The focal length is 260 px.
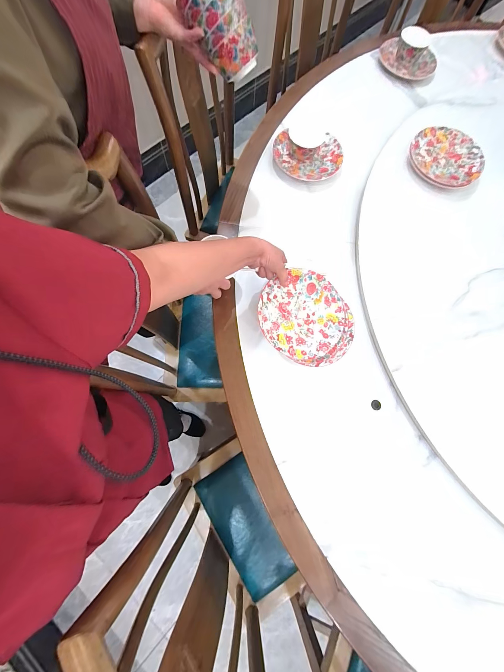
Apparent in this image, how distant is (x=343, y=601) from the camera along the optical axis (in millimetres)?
496

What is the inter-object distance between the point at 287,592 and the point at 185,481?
42.1 centimetres

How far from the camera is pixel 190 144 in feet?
4.934

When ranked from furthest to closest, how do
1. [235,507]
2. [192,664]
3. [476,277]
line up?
[235,507], [476,277], [192,664]

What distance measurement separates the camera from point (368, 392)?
596 millimetres

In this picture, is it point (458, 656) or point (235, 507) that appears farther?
point (235, 507)

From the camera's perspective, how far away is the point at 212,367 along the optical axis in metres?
0.863

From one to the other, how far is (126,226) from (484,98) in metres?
1.215

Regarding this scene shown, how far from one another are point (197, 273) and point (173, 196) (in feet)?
4.261

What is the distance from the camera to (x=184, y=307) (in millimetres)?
921

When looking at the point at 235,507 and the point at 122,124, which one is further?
the point at 235,507

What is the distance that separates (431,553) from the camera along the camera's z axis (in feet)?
1.726

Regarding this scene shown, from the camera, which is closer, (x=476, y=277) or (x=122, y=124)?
(x=122, y=124)

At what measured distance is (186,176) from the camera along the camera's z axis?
749mm

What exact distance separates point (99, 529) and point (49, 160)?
17.08 inches

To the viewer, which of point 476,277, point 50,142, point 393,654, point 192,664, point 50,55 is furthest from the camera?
point 476,277

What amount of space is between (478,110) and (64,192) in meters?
1.220

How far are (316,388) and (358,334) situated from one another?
0.168 meters

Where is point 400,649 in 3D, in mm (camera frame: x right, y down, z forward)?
(277, 587, 481)

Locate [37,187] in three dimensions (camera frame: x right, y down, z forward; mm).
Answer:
(-216, -150, 259)

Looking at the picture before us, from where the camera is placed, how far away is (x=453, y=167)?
72.8 cm

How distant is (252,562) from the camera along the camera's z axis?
0.724m

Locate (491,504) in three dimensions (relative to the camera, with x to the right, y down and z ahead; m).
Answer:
(0.505, 0.356, 0.541)
